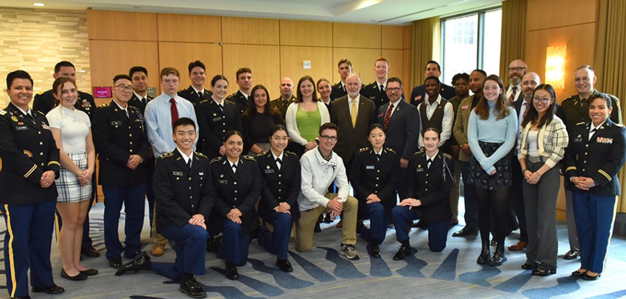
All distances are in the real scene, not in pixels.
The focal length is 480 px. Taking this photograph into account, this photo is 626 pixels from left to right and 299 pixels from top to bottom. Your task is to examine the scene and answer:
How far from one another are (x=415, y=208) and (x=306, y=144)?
129cm

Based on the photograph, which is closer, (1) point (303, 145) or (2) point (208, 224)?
(2) point (208, 224)

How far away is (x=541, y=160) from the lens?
389cm

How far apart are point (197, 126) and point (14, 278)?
2.00m

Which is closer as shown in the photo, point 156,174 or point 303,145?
point 156,174

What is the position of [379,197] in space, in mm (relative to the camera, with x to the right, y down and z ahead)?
(652, 472, 4719)

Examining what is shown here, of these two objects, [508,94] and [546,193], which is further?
[508,94]

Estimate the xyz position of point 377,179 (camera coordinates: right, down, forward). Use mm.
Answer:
(639, 300, 4758)

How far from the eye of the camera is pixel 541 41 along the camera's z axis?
6.29 metres

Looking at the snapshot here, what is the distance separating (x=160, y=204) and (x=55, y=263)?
1.44m

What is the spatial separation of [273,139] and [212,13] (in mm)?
4474

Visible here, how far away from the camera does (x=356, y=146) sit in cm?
518

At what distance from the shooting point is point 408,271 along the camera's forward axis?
4090mm

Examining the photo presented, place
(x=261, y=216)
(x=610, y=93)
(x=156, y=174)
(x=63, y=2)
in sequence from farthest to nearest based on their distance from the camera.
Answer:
(x=63, y=2)
(x=610, y=93)
(x=261, y=216)
(x=156, y=174)

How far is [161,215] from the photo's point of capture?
3723mm

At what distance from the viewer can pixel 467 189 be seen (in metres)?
5.18

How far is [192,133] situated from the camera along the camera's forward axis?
3.79 m

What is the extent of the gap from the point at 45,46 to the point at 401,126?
6.13 metres

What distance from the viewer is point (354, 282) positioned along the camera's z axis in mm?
3846

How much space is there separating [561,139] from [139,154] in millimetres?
3478

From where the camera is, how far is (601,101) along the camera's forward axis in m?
3.66

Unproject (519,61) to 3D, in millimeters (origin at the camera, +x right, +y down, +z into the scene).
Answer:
(2200, -933, 5102)

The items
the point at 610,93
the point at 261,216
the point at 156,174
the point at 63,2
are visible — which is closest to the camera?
the point at 156,174
